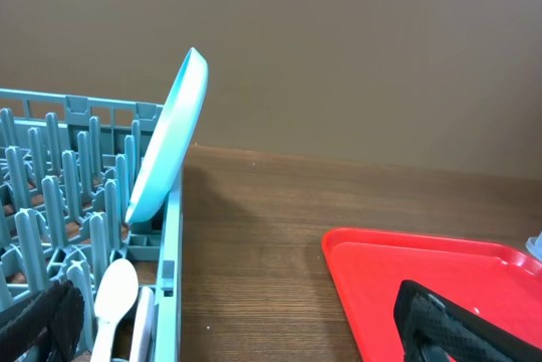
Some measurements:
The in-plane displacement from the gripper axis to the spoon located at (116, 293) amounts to 9.3 cm left and 11.3 cm down.
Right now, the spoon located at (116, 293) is 18.5 cm from the gripper tips.
